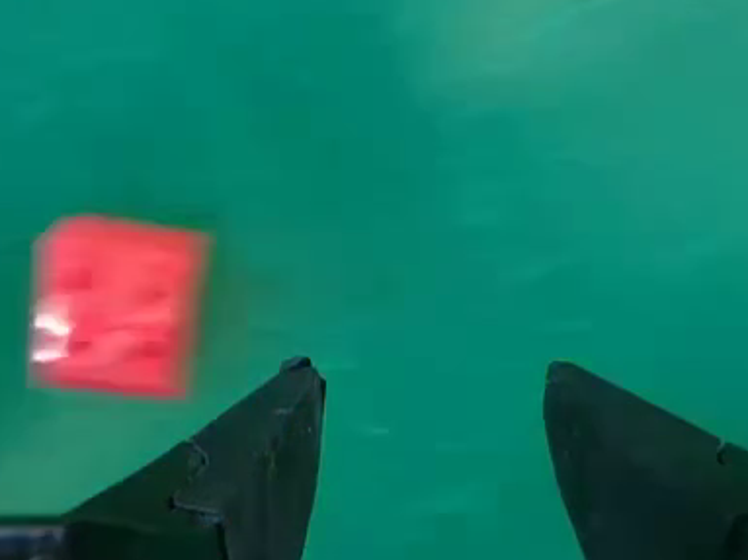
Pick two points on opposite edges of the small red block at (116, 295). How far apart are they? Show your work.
Actual span ≈ 4.6 cm
Edges: (106, 393), (125, 220)
Span in the image = sqrt((125 - 106)^2 + (393 - 220)^2) = 174 px
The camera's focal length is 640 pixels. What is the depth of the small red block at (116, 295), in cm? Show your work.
Distance from the camera = focal length * actual span / span in the image = 640 * 4.6 / 174 = 16.9 cm
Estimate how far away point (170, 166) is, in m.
0.17
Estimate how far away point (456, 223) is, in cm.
18.8
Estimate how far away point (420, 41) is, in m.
0.17
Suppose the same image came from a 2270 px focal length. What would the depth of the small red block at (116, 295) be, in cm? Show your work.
Distance from the camera = focal length * actual span / span in the image = 2270 * 4.6 / 174 = 60.0 cm
